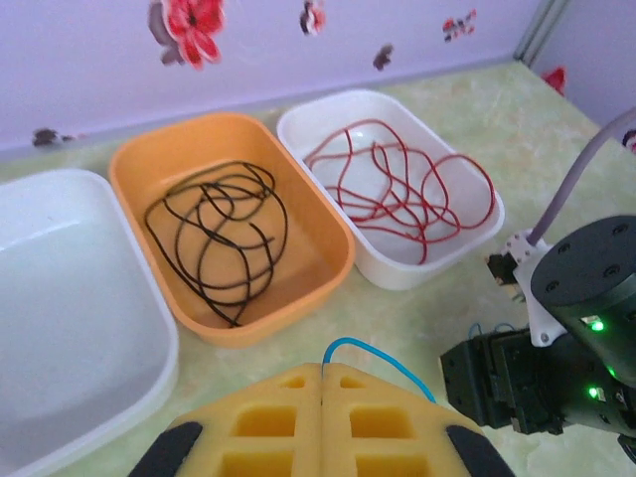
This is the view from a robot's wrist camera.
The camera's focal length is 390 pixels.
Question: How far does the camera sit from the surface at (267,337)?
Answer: 35.5 cm

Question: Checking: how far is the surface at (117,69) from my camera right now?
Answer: 45.8 cm

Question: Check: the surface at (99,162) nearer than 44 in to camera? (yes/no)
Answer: yes

